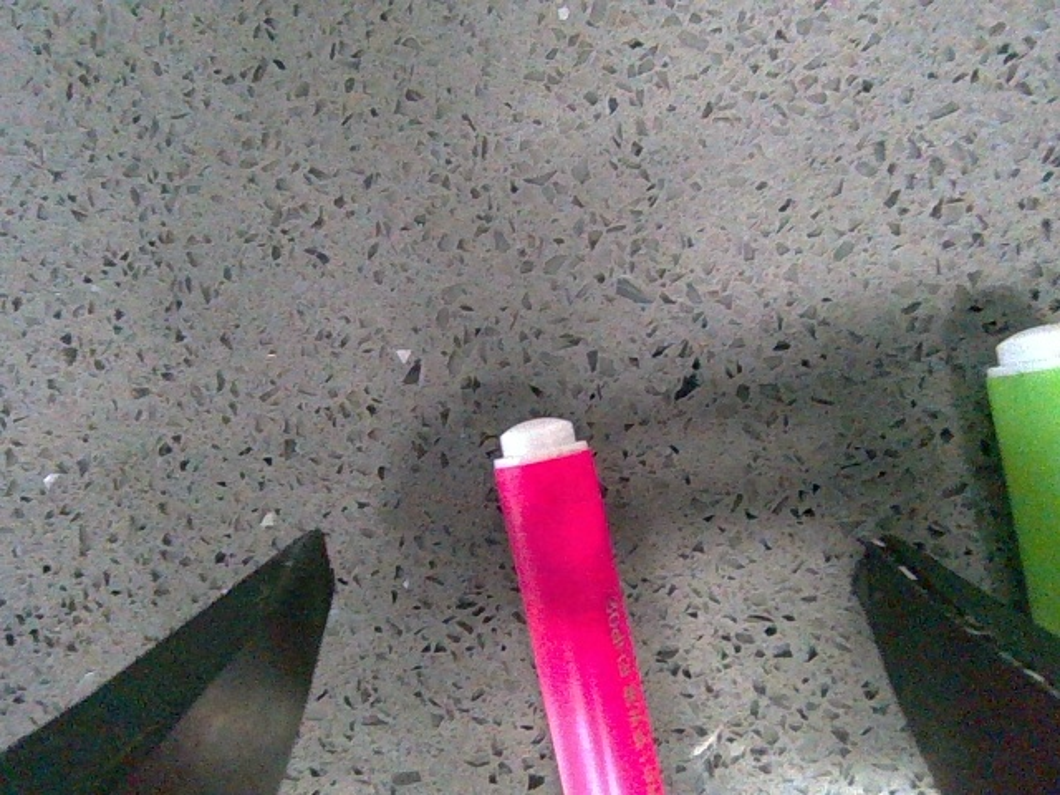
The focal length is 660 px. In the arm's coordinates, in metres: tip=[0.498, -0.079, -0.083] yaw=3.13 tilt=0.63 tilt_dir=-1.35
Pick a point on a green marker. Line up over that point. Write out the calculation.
Green marker: at (1035, 481)
Where the gripper would land: (583, 551)
Gap right in the picture ~ 0.064 m
Gap up in the picture ~ 0.013 m
Picture right, in the arm's axes = (cos(yaw), sin(yaw)) = (cos(3.13), sin(3.13)) = (-1.000, 0.012)
Picture up, in the arm's axes = (-sin(yaw), cos(yaw)) = (-0.012, -1.000)
Move = gap right * picture right + gap up * picture up = 0.064 * (-1.000, 0.012) + 0.013 * (-0.012, -1.000) = (-0.064, -0.012) m
New position = tip + move = (0.498, -0.079) + (-0.064, -0.012) = (0.434, -0.091) m
Distance to move = sqrt((-0.064)**2 + (-0.012)**2) = 0.065 m
Lined up before the move (within 0.02 m)? 0.065 >= 0.02, so no
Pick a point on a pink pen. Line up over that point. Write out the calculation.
Pink pen: at (575, 613)
Where the gripper would land: (583, 551)
Gap right in the picture ~ -0.002 m
Gap up in the picture ~ -0.010 m
Picture right, in the arm's axes = (cos(yaw), sin(yaw)) = (cos(3.13), sin(3.13)) = (-1.000, 0.012)
Picture up, in the arm's axes = (-sin(yaw), cos(yaw)) = (-0.012, -1.000)
Move = gap right * picture right + gap up * picture up = -0.002 * (-1.000, 0.012) + (-0.010) * (-0.012, -1.000) = (0.002, 0.010) m
New position = tip + move = (0.498, -0.079) + (0.002, 0.010) = (0.500, -0.069) m
Distance to move = sqrt(0.002**2 + 0.010**2) = 0.010 m
Lined up before the move (within 0.02 m)? 0.010 < 0.02, so yes
